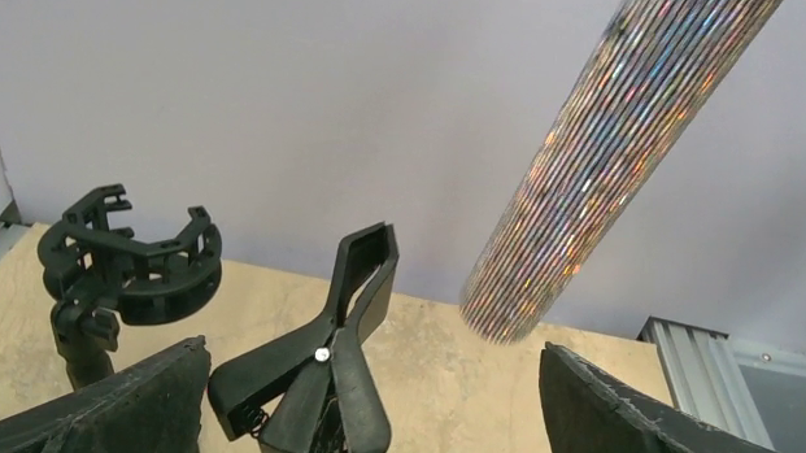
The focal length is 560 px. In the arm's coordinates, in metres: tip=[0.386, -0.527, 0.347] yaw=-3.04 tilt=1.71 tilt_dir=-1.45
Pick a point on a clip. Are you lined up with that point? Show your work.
Clip: pixel (319, 362)
Going straight down, the gripper lands at: (370, 378)
Gap right in the picture: about -0.014 m
Gap up in the picture: about 0.003 m
Picture right, in the arm's axes = (cos(yaw), sin(yaw)) = (cos(-3.04), sin(-3.04)) = (-0.995, -0.101)
Picture up, in the arm's axes = (-sin(yaw), cos(yaw)) = (0.101, -0.995)
Move = gap right * picture right + gap up * picture up = -0.014 * (-0.995, -0.101) + 0.003 * (0.101, -0.995) = (0.014, -0.002) m
Goal = tip + move = (0.386, -0.527) + (0.014, -0.002) = (0.400, -0.529) m
Distance to move = sqrt(0.014^2 + (-0.002)^2) = 0.014 m
Lined up (within 0.02 m)? 0.014 < 0.02, so yes
